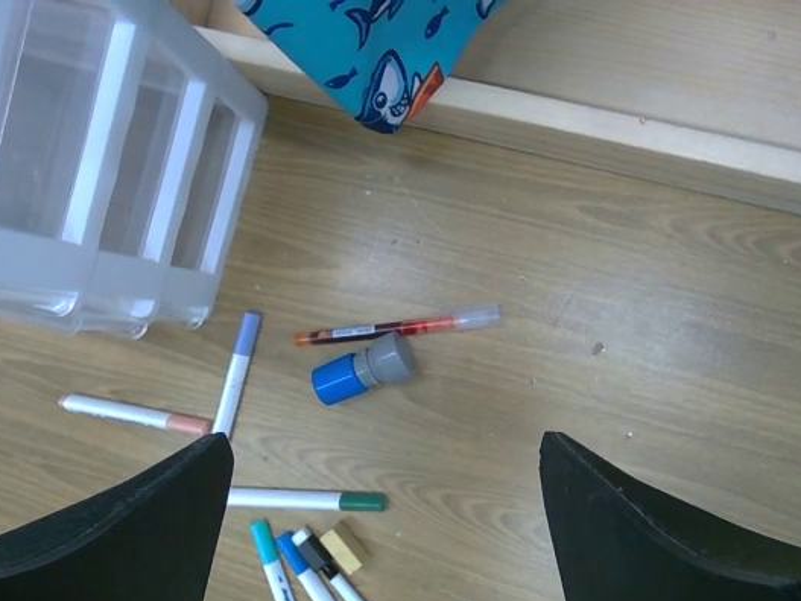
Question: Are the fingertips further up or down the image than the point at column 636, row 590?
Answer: up

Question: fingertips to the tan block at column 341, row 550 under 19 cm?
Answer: no

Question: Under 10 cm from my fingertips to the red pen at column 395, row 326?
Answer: no

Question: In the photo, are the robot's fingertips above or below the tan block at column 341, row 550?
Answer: above

